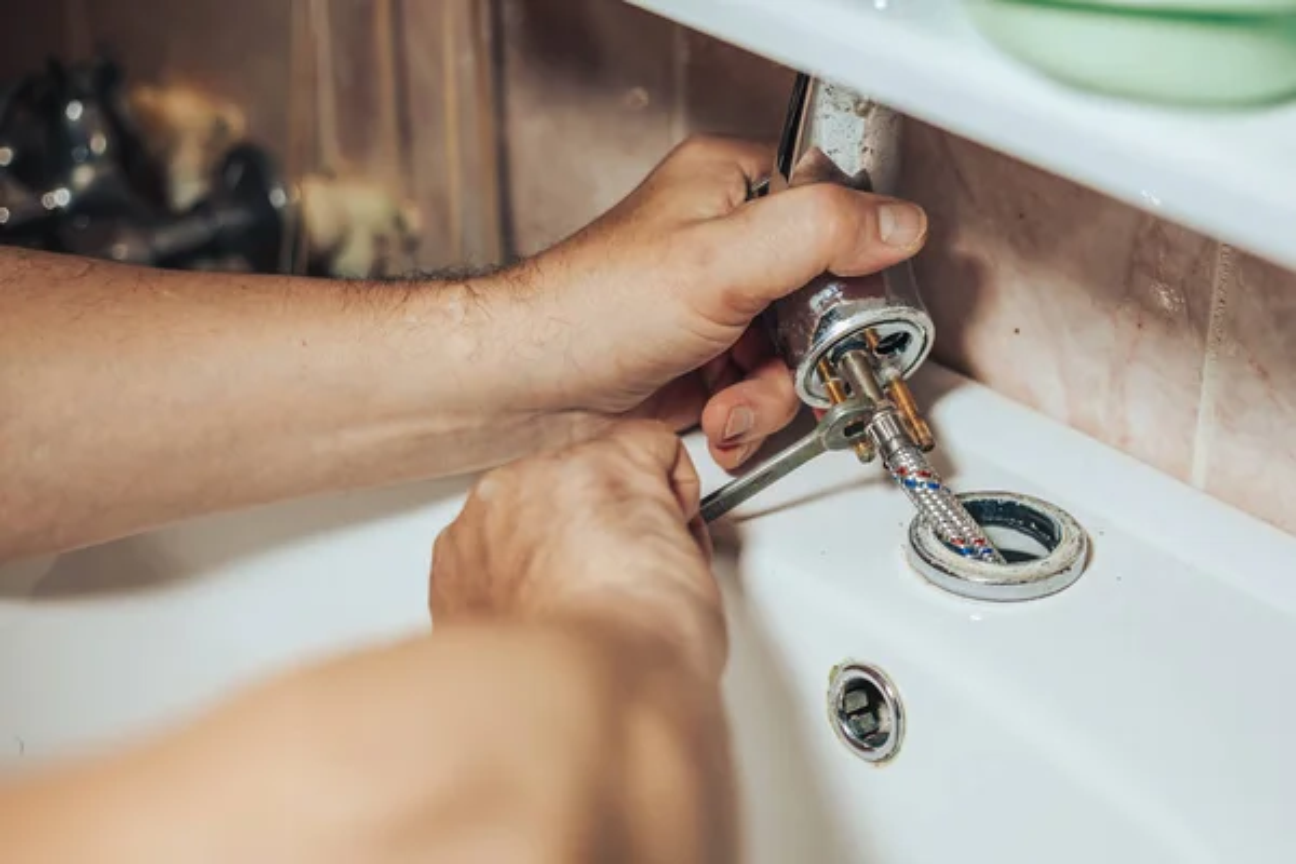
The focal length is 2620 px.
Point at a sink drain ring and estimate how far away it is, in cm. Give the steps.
Location: (1018, 571)
Edge pixels: (910, 558), (1087, 543)
Apparent span = √((1087 - 910)² + (558 - 543)²) = 178 px
Physical span ≈ 5.6 cm
Distance from the camera = focal length × physical span / apparent span = 2620 × 5.6 / 178 = 82.4 cm
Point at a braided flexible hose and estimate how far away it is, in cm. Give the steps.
Location: (932, 493)
Edge pixels: (875, 420), (992, 562)
Apparent span = √((992 - 875)² + (562 - 420)²) = 184 px
Physical span ≈ 5.8 cm
Distance from the camera = focal length × physical span / apparent span = 2620 × 5.8 / 184 = 82.6 cm
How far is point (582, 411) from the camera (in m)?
0.903
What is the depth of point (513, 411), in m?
0.898
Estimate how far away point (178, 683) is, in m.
0.908
